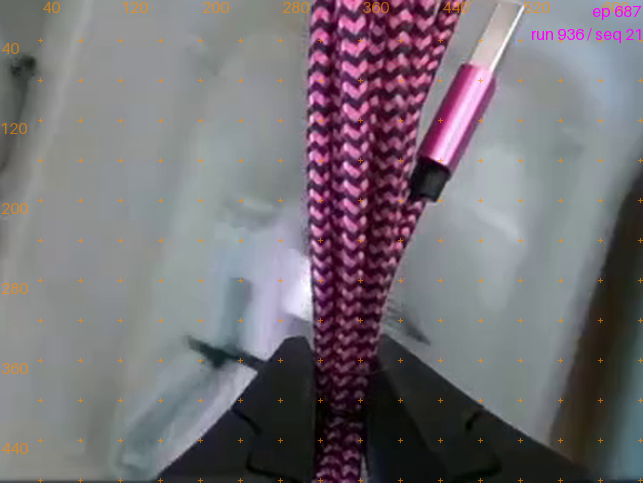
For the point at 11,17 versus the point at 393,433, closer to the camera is the point at 393,433.
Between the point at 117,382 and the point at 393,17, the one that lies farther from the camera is the point at 117,382.
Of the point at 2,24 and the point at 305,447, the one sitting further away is the point at 2,24.
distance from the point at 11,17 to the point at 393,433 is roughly 128.2 cm
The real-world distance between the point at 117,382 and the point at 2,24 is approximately 116.2 cm.
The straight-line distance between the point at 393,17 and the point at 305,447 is 5.2 cm.
